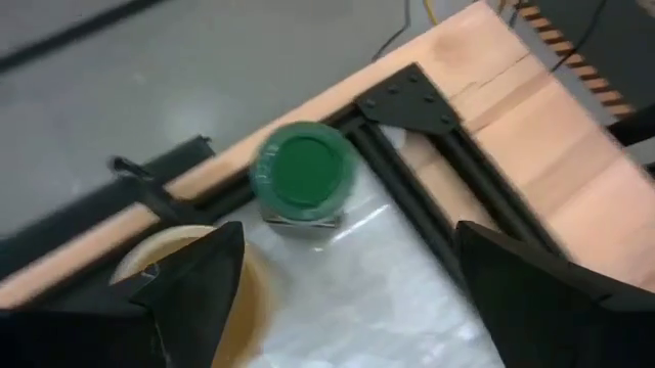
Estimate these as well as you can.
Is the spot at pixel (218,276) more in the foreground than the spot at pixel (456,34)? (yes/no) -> Yes
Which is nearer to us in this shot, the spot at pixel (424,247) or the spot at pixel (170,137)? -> The spot at pixel (424,247)
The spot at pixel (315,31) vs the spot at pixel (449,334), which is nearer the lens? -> The spot at pixel (449,334)
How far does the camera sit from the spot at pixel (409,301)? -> 24.2 centimeters
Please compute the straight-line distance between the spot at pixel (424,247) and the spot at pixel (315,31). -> 121.1 centimeters
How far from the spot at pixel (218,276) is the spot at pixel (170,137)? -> 118.2 centimeters
